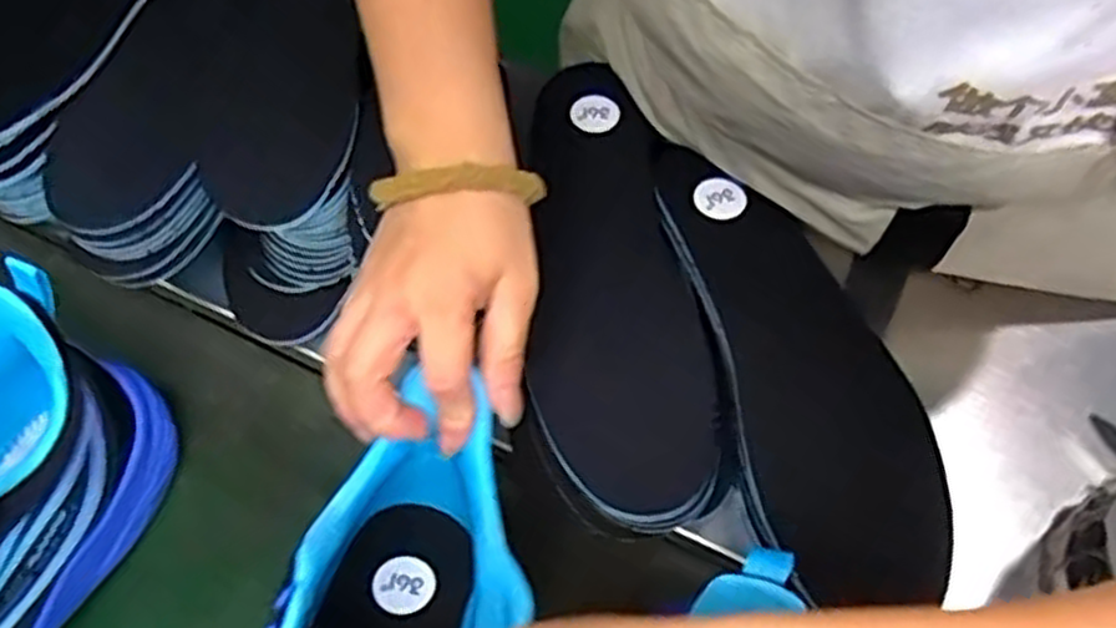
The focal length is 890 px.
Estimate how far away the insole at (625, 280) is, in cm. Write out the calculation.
Edge pixels: (549, 82), (667, 530)
Physical size ≈ 23.6 cm
Apparent size = √((667 − 549)² + (530 − 82)²) = 463 px
Distance from the camera = focal length × physical size ÷ apparent size = 890 × 23.6 ÷ 463 = 45.4 cm
